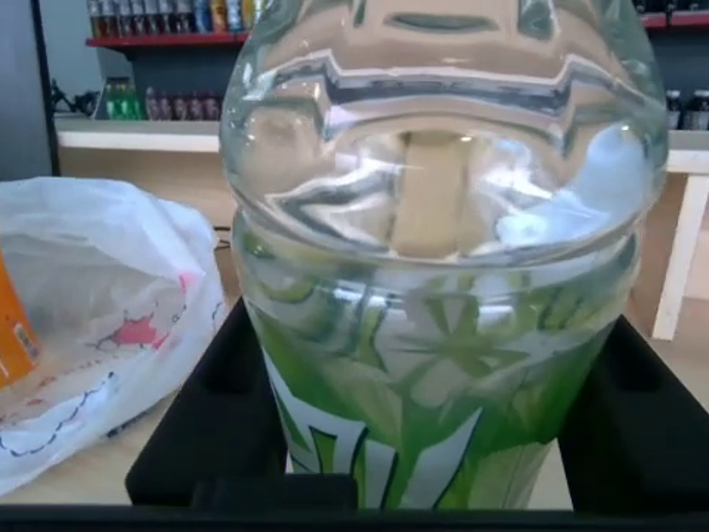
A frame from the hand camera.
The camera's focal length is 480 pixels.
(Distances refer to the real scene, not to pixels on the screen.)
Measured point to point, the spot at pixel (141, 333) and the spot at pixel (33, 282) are 4.1 in apart.
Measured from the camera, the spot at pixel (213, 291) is 16.8 in away.
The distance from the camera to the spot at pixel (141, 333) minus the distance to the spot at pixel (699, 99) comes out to -39.0 in.
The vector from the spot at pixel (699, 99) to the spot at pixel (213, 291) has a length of 67.3 in.
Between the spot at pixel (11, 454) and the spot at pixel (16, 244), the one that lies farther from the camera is the spot at pixel (16, 244).
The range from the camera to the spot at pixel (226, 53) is 76.2 in.
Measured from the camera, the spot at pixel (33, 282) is 18.2 in away.
